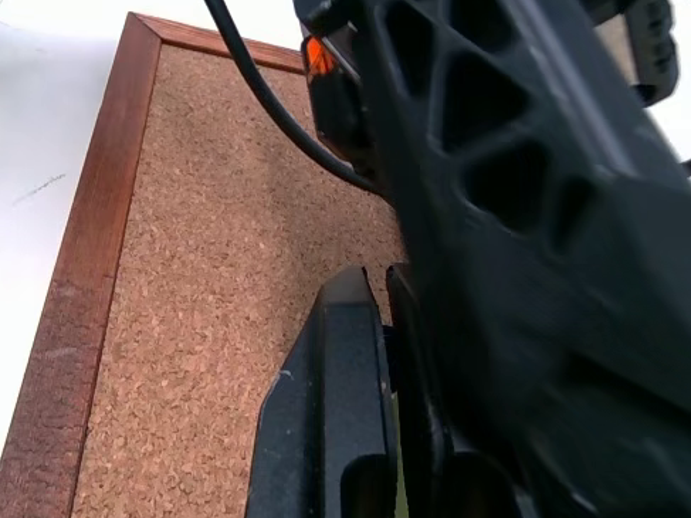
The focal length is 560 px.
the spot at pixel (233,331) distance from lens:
17.5 cm.
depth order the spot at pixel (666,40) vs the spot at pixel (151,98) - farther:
The spot at pixel (151,98).
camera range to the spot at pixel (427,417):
6.7 cm.
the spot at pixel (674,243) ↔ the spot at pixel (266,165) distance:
17.8 cm.
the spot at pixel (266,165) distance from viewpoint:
22.5 cm.
